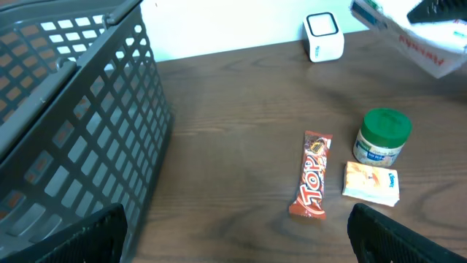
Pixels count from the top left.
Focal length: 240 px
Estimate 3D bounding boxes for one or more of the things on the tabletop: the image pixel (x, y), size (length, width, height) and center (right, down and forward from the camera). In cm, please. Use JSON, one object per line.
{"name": "jar with green lid", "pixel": [383, 133], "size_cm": [6.4, 6.3, 8.5], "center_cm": [24.2, 1.9, 38.9]}
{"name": "red chocolate bar", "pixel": [308, 203], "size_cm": [16.8, 5.1, 2.4], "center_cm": [13.7, 6.6, 40.9]}

